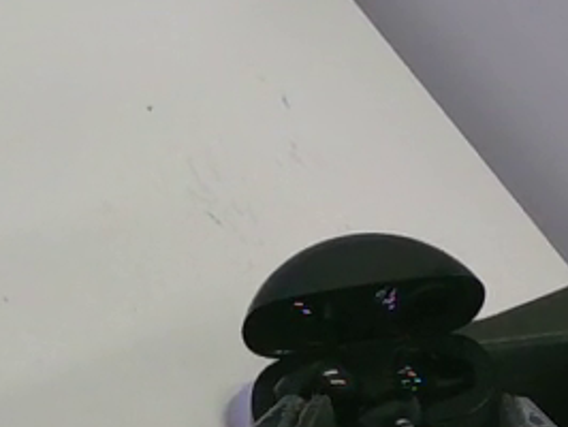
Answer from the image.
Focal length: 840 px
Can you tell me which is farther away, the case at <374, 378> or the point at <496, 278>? The point at <496, 278>.
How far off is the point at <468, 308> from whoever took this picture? 6.3 in.
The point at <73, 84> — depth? 23.6 in.
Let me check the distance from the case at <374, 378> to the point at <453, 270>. 1.0 in.
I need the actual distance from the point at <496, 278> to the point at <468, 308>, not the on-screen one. 20.3 in.
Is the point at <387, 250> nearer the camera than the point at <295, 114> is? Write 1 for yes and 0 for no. 1
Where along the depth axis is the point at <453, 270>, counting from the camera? 6.2 in.
